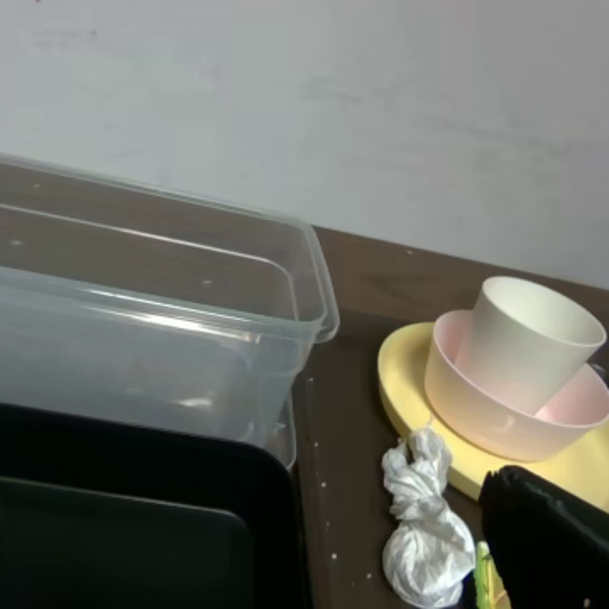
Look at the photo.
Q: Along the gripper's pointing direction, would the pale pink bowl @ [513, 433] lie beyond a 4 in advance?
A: Yep
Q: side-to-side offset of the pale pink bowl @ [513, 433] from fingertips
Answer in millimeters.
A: With respect to the gripper tips, the lateral displacement of the pale pink bowl @ [513, 433] is 168 mm right.
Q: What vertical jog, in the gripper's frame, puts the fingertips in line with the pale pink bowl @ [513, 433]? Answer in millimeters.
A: The up/down offset of the pale pink bowl @ [513, 433] from the tool axis, in gripper coordinates, is 145 mm down.
